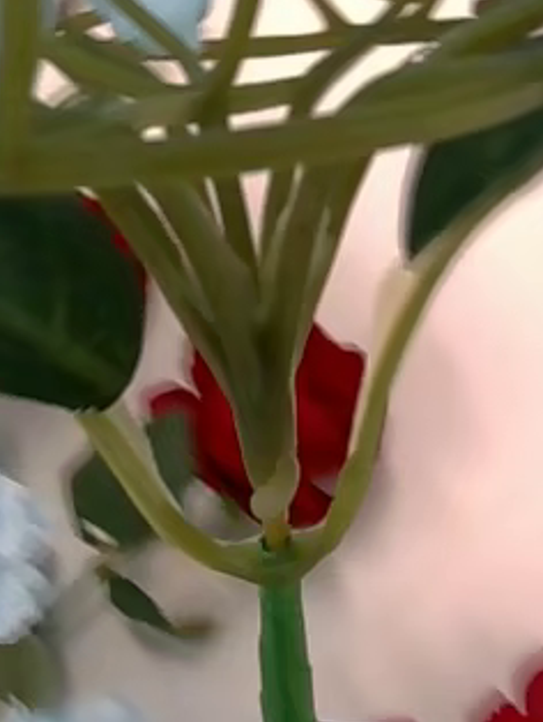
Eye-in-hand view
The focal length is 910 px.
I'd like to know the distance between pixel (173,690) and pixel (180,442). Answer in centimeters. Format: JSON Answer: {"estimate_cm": 11.7}
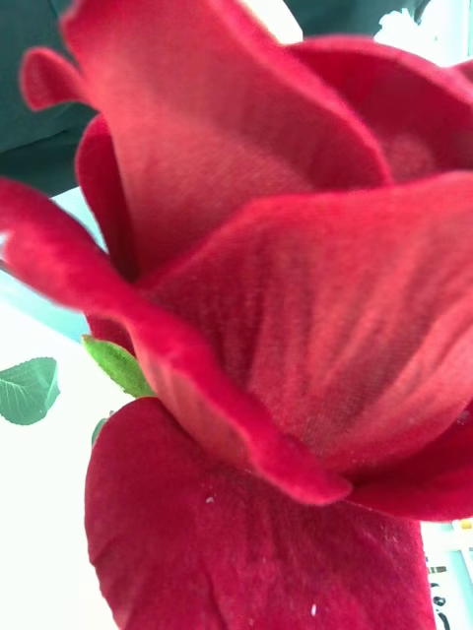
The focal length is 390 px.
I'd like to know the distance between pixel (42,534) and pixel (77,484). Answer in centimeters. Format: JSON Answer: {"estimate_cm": 7.5}
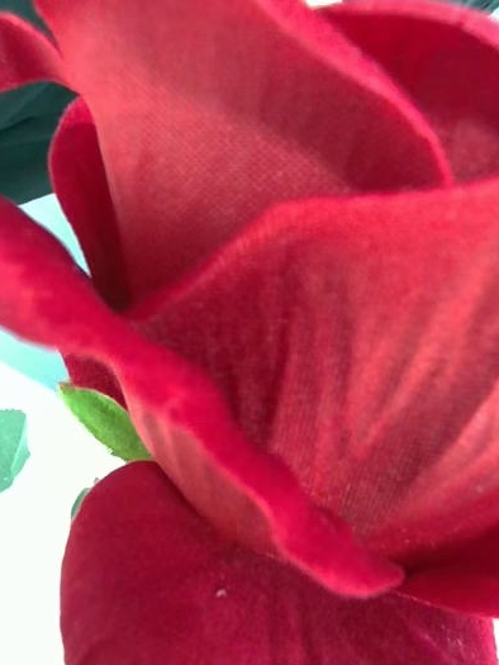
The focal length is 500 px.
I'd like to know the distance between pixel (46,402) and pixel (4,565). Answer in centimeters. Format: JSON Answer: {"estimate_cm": 18.5}
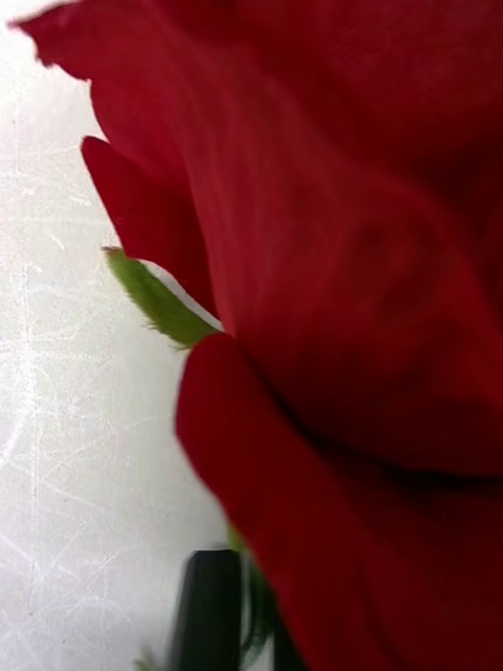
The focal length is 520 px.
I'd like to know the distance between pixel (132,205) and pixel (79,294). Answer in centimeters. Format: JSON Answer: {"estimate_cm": 2.0}
